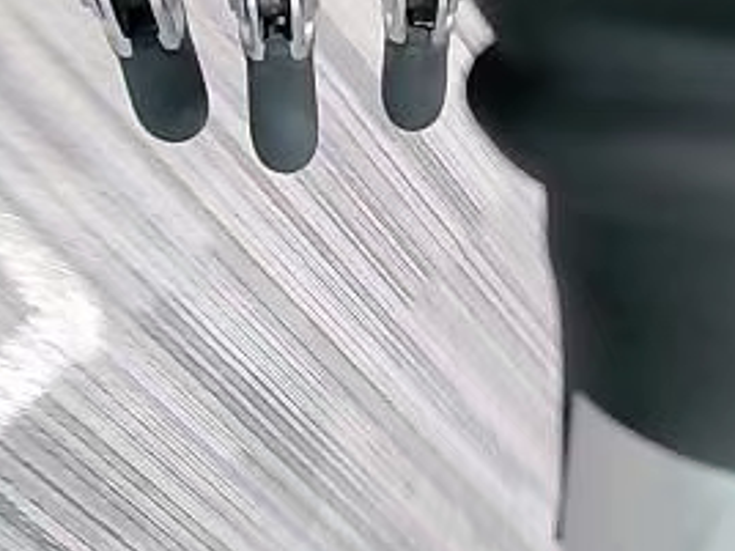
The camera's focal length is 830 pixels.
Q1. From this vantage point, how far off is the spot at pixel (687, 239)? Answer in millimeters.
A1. It's 64 millimeters away.

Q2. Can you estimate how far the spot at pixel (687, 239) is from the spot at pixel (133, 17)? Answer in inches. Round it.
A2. The distance is about 5 inches.

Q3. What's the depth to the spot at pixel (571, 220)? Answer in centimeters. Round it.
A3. Roughly 7 centimeters.

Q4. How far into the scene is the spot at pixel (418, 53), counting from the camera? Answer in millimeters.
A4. Approximately 170 millimeters.

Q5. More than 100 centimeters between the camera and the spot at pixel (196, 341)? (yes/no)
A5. No

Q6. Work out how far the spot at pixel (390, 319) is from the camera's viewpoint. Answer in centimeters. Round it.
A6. Roughly 71 centimeters from the viewpoint.

